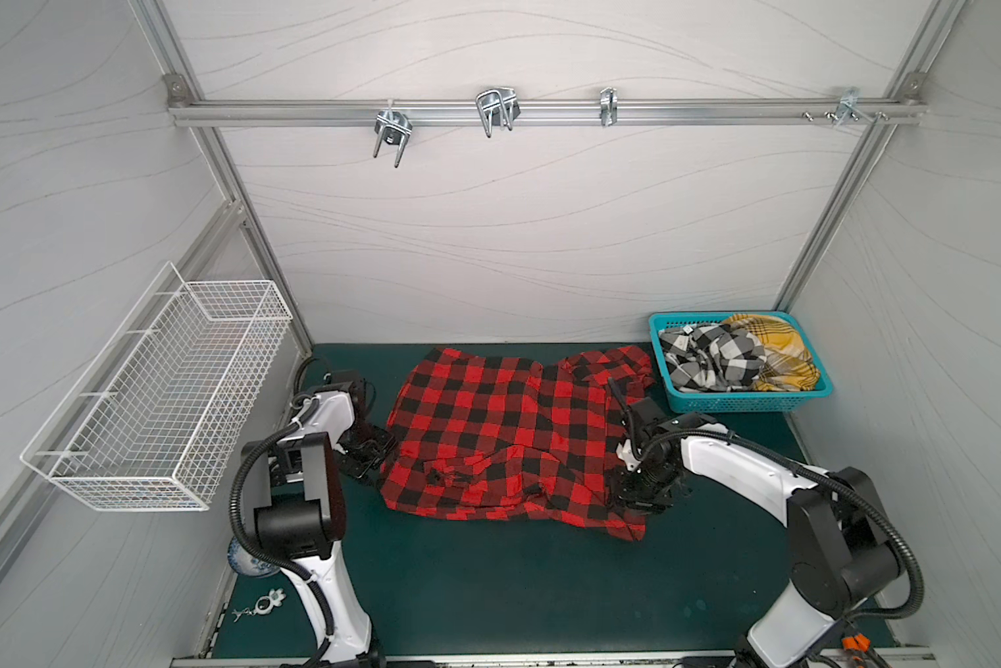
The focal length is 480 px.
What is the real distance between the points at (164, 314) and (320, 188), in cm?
39.2
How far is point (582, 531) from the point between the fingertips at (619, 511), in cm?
8.2
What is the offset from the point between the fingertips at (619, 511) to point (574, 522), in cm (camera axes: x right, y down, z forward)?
-8.1, 3.0, 3.6
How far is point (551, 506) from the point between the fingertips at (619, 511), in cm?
12.8
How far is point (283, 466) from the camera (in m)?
0.569
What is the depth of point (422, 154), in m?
0.893
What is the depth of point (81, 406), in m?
0.610
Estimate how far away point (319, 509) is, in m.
0.531
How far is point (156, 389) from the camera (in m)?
0.713
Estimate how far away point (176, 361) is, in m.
0.752
